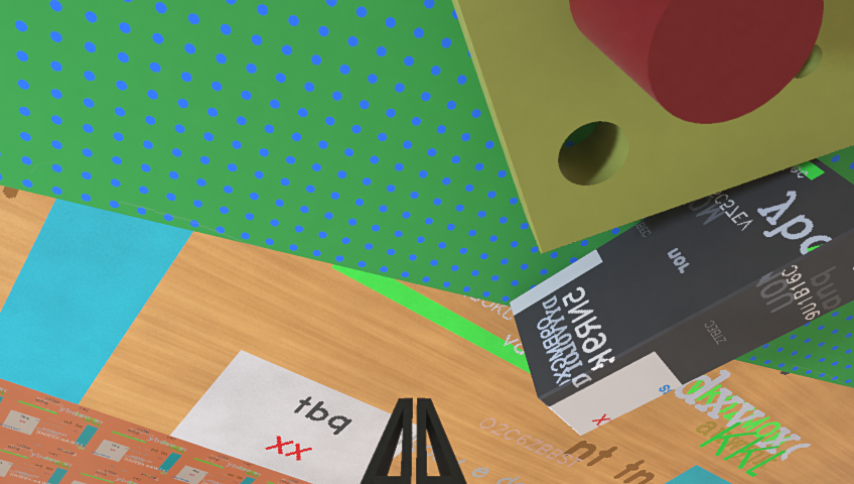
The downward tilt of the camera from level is 54 deg.
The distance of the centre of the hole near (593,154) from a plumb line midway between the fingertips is 6.7 centimeters.
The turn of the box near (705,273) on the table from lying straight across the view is 39 deg.
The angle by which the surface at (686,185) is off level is 0 deg.
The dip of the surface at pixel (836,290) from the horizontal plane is 0 deg.
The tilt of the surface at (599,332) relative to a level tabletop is 90 deg.
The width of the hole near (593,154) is 2.1 centimeters.
